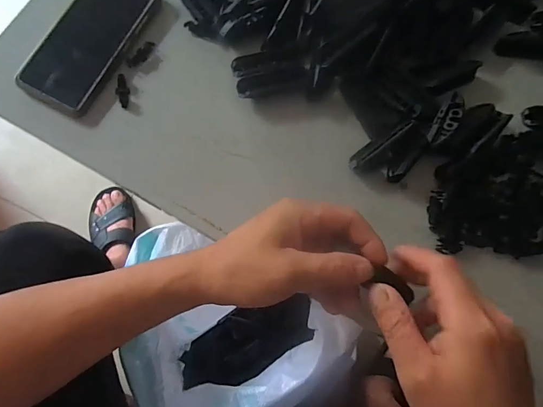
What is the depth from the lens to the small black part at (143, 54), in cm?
39.3
